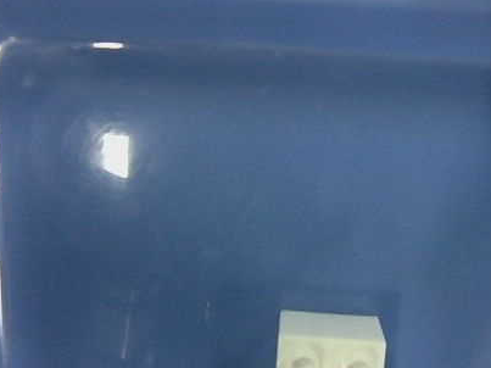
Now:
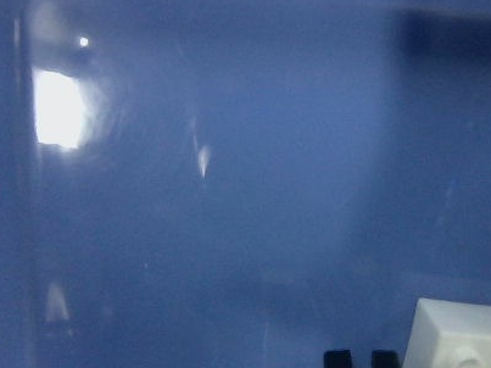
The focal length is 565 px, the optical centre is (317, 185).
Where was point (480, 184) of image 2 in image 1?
[394, 244]
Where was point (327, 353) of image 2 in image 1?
on the gripper
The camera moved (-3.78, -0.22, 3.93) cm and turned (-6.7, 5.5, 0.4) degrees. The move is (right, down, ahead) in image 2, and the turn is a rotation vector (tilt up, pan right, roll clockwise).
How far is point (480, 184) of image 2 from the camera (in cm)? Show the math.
Same point in image 1: (394, 244)
Lens distortion: small
Corrected for the turn = (394, 244) rotated by (6.7, -5.5, -0.4) degrees = (339, 177)
Parallax in x = 339 - 480 = -141 px
Pixels from centre = 339 - 317 = 22 px
Depth = (focal length * move right - pixels from centre * move ahead) / parallax = (565 * (-3.78) - 22 * 3.93) / (-141) = (-2135.7 - 86.46) / (-141) = -2222.16 / (-141) = 15.8 cm
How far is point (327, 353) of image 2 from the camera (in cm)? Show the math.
Same point in image 1: it moves with the camera, so can't triangulate
Depth by eye ≈ 15.6 cm
